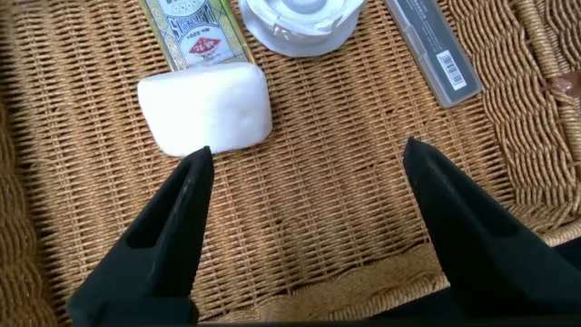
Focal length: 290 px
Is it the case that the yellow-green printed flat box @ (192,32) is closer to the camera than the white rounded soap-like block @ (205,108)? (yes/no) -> No
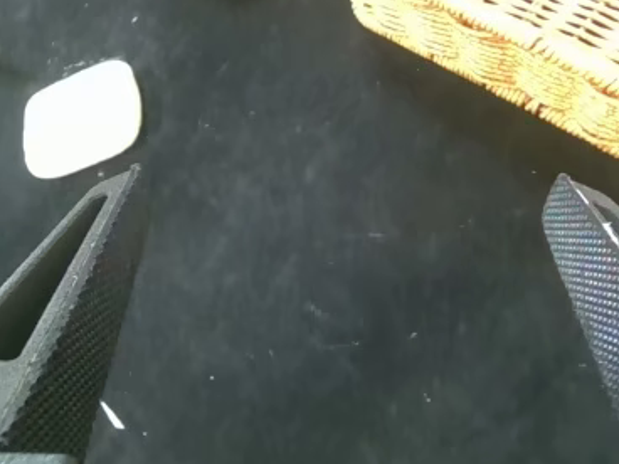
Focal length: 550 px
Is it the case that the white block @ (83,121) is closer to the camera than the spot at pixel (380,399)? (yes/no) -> No
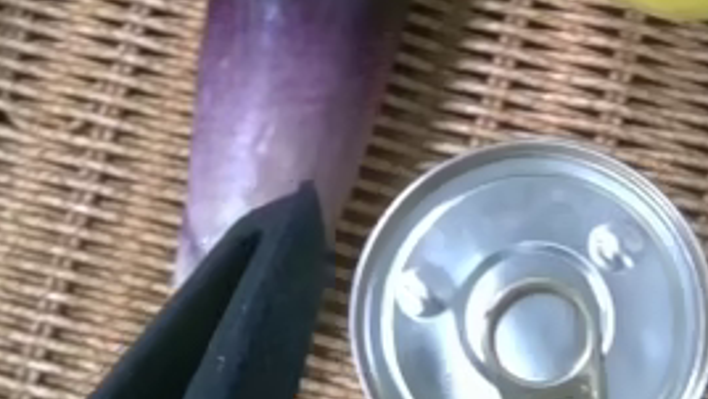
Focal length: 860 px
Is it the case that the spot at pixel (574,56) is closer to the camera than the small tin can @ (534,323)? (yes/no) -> No
